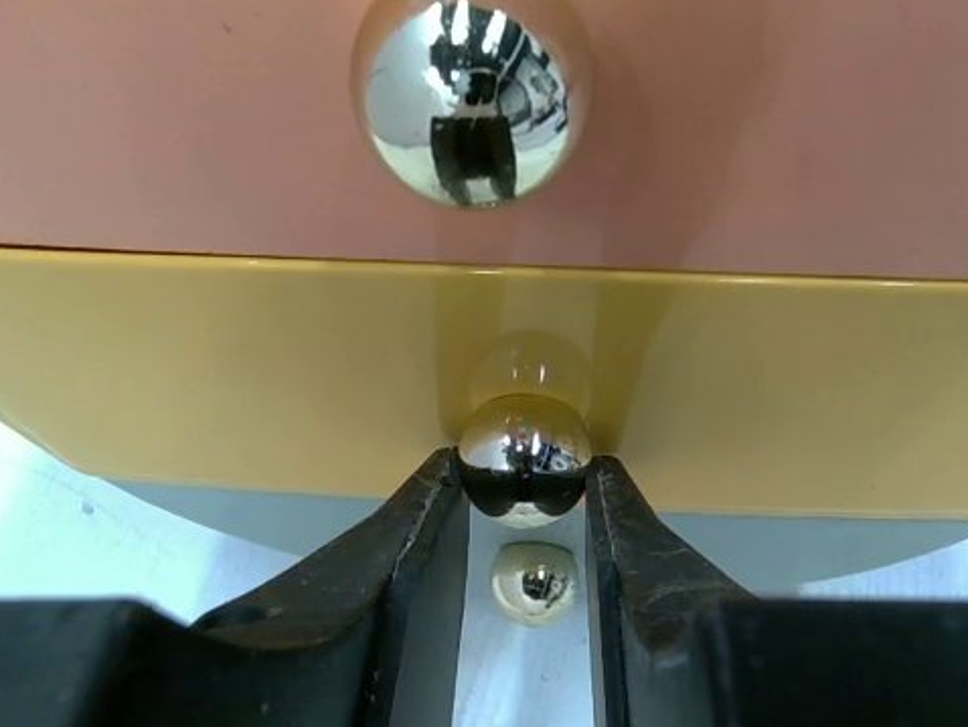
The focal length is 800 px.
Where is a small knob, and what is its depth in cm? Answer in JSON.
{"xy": [472, 77], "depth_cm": 7.0}
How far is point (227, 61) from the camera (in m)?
0.087
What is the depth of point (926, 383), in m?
0.121
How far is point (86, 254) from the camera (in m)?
0.112
